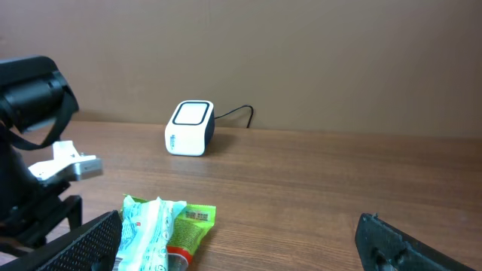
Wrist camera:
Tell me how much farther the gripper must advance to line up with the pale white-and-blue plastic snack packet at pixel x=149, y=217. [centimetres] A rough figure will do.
15 centimetres

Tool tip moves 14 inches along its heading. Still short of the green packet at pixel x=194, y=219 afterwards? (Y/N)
N

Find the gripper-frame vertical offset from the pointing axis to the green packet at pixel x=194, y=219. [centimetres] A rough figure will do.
17 centimetres down

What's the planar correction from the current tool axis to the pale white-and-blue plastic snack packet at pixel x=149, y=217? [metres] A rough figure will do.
0.11 metres to the left / 0.14 metres down

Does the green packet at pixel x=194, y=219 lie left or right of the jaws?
left

